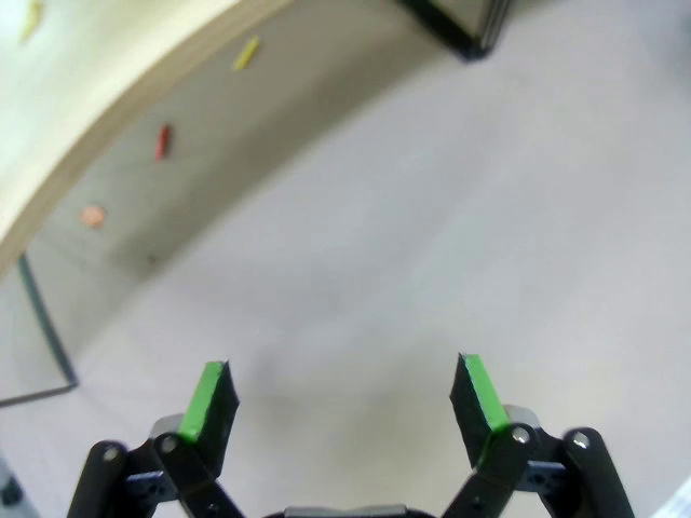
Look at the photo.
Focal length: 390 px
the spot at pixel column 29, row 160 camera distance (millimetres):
100
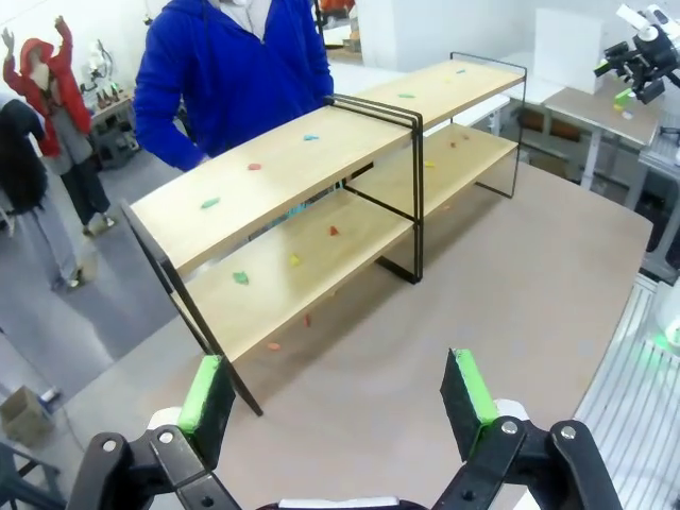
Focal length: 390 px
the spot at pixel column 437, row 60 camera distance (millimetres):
2130
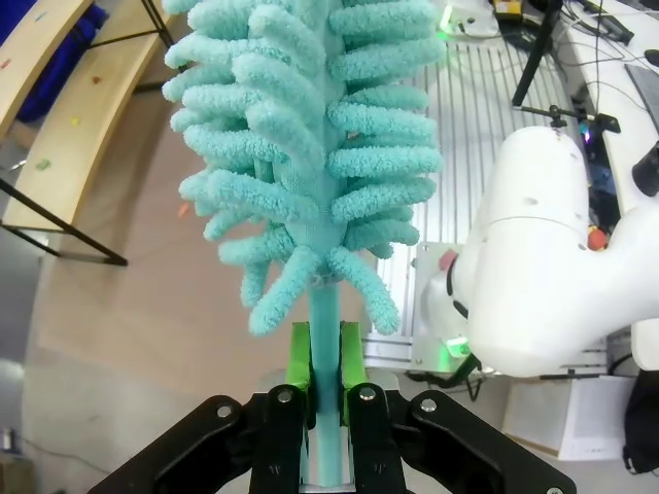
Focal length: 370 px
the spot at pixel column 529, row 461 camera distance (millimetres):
75
